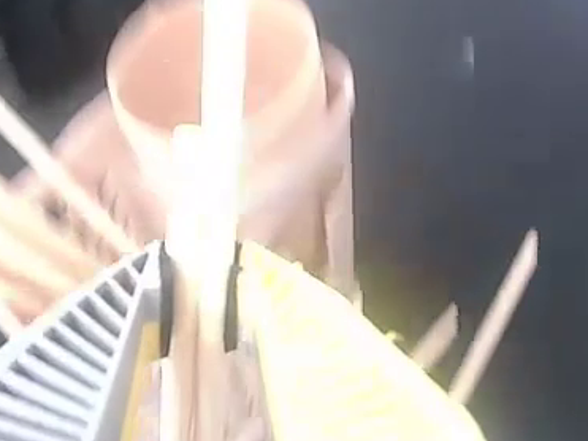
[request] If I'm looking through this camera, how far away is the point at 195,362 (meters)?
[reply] 0.132m
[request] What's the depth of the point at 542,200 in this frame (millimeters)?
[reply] 472mm
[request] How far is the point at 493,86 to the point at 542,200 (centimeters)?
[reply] 11.7cm
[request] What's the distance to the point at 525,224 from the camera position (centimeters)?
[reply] 46.3cm
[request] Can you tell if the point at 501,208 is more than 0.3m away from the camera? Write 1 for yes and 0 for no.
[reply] 1
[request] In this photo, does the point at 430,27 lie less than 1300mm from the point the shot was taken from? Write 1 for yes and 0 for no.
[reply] 1
